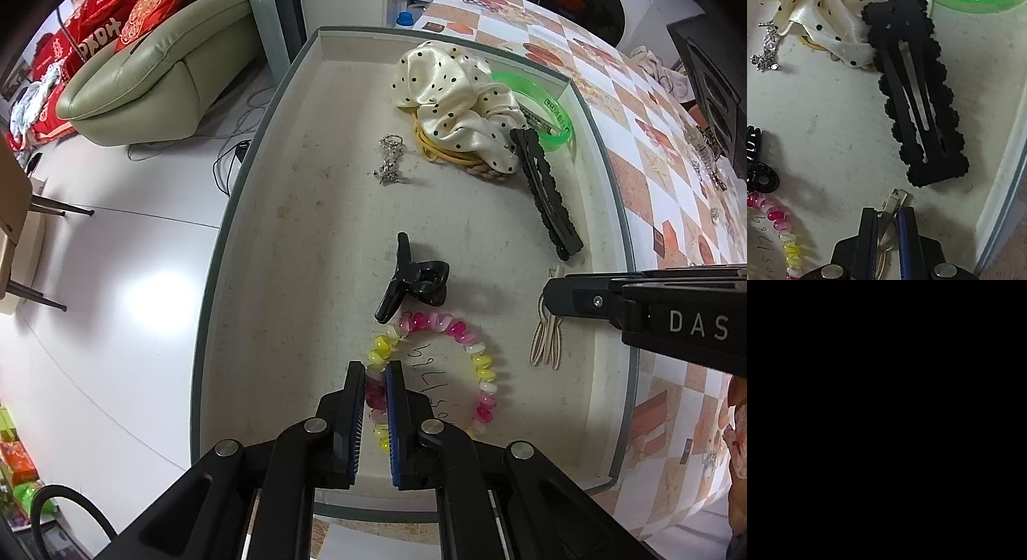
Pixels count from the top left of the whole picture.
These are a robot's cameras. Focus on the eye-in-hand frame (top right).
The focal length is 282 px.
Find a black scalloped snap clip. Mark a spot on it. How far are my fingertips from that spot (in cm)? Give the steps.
Where the fingertips would meet: pixel (888, 224), depth: about 12.9 cm
Black scalloped snap clip: pixel (920, 95), depth: about 11.4 cm
Forward = object depth - fingertip depth = 11.4 - 12.9 = -1.5 cm
Right of the fingertips: about 1.3 cm
Down from the fingertips: about -5.7 cm
Straight-line distance = sqrt(forward^2 + right^2 + down^2) = sqrt((-1.5)^2 + 1.3^2 + (-5.7)^2) = 6.0 cm
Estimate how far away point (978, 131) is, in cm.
12.0
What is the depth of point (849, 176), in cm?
13.6
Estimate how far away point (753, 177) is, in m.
0.14
